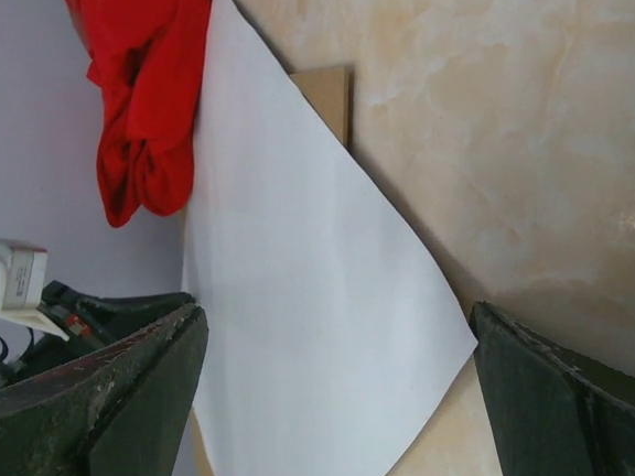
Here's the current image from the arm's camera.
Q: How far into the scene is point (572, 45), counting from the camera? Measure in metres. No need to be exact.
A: 0.11 m
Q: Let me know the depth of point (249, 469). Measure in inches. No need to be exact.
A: 15 in
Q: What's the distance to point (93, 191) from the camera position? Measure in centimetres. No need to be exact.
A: 49 cm
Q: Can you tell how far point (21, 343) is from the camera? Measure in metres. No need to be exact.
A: 0.49 m
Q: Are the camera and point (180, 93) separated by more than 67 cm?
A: No
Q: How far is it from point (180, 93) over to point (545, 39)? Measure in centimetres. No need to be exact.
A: 29 cm
